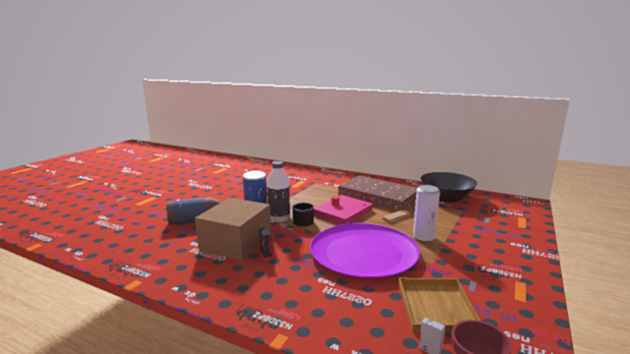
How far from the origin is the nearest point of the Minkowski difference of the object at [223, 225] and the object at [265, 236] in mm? 10 mm
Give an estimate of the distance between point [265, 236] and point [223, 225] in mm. 96 mm
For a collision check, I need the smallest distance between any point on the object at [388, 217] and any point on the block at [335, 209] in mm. 57 mm
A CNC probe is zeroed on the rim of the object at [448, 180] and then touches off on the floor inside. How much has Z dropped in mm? 55 mm
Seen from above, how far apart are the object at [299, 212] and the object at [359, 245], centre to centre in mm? 226 mm
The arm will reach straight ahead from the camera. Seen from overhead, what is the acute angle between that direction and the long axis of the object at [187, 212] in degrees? 74 deg
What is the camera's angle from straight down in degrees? 71 deg
